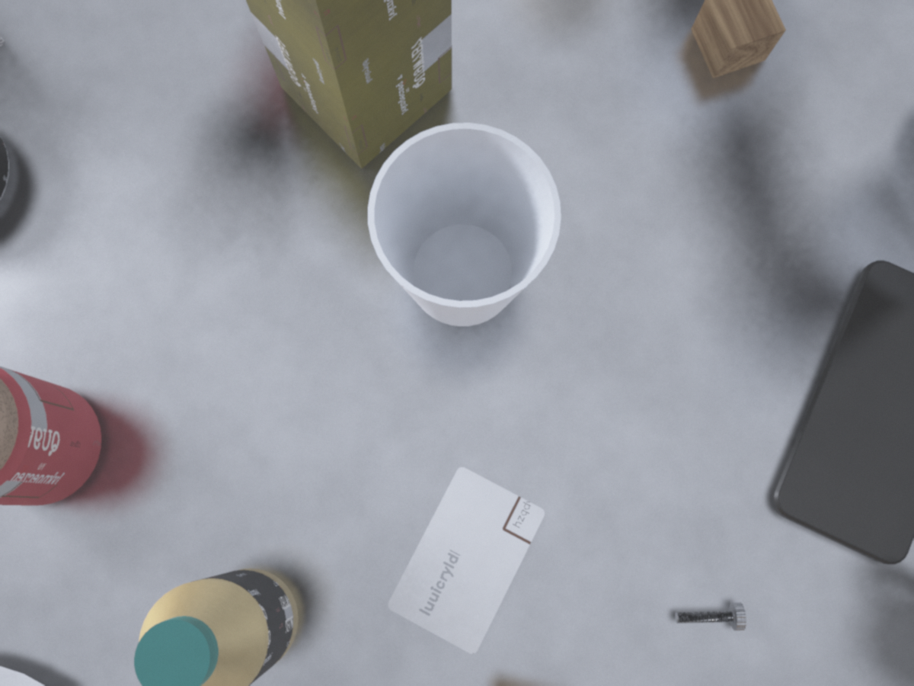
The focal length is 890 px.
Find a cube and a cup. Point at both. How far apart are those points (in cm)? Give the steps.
Cube: at (736, 33), depth: about 50.7 cm
Cup: at (464, 219), depth: about 51.2 cm
Difference across the image: about 18.8 cm
Depth difference = 51.2 - 50.7 = 0.5 cm
Total distance = sqrt(difference across the image^2 + depth difference^2) = sqrt(18.8^2 + 0.5^2) = 18.8 cm
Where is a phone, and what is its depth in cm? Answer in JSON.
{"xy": [860, 427], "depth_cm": 49.1}
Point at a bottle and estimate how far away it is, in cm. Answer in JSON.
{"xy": [217, 631], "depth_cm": 37.1}
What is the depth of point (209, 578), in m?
0.41
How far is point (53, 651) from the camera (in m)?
0.48
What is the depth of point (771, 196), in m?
0.53
